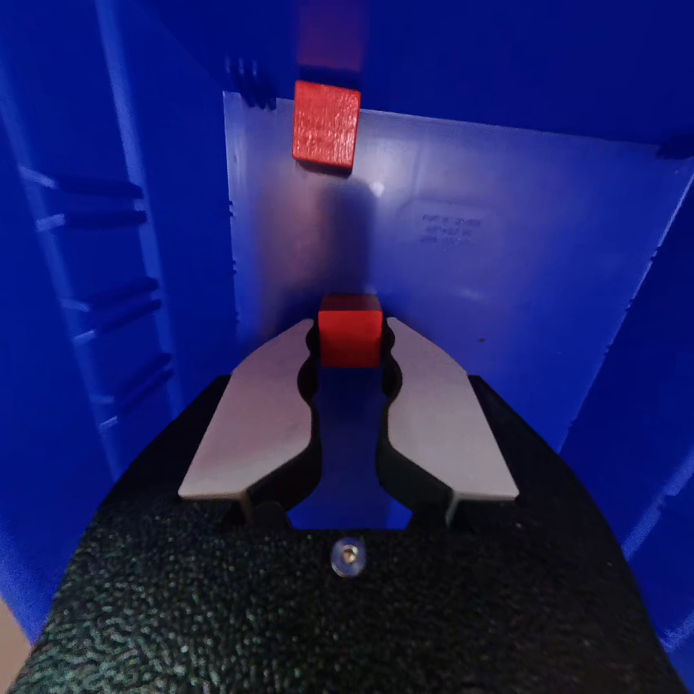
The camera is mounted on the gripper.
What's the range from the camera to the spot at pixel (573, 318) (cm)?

14.4 centimeters, roughly.

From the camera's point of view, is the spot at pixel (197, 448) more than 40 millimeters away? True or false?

True.

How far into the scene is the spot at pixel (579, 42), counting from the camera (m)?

0.067 meters, roughly.

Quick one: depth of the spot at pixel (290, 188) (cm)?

Somewhere near 12.2 centimeters.

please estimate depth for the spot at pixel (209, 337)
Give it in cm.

It's roughly 12.1 centimeters from the lens.

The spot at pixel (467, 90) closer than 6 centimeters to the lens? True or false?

False.

